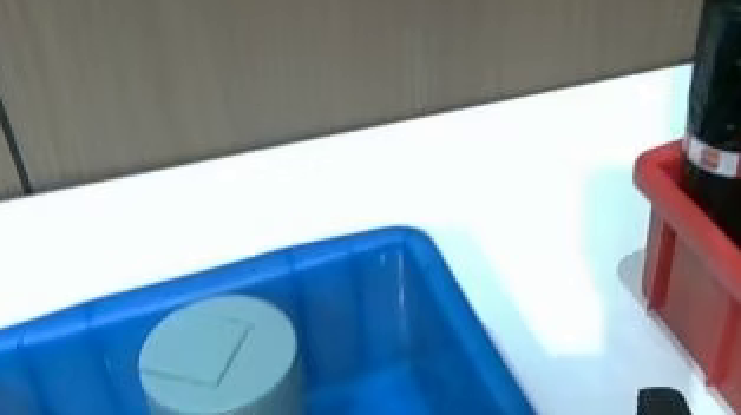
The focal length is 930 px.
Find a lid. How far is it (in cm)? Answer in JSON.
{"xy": [220, 354], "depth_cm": 29.0}
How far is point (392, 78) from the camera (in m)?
0.541
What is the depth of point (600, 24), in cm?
56.6
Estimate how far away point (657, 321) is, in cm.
41.5
